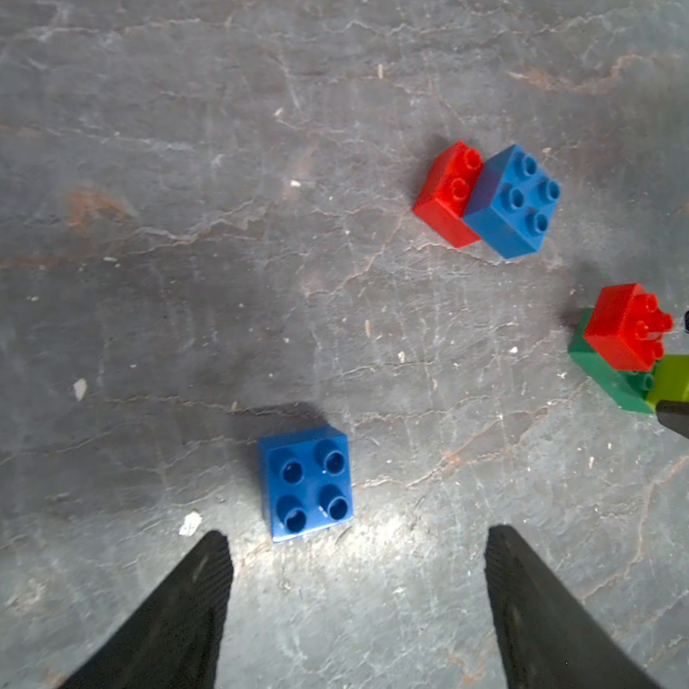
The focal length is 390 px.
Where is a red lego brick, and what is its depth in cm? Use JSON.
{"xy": [628, 324], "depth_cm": 19.6}
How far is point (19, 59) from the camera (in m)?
0.126
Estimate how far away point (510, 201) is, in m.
0.157
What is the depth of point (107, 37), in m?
0.137
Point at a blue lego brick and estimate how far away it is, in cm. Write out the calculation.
Position in the image: (303, 460)
Edges: (263, 490), (349, 475)
Size in pixels = √((349 − 263)² + (490 − 475)²) = 87 px
Physical size ≈ 3.3 cm
Depth = focal length × physical size / size in pixels = 390 × 3.3 / 87 = 14.8 cm
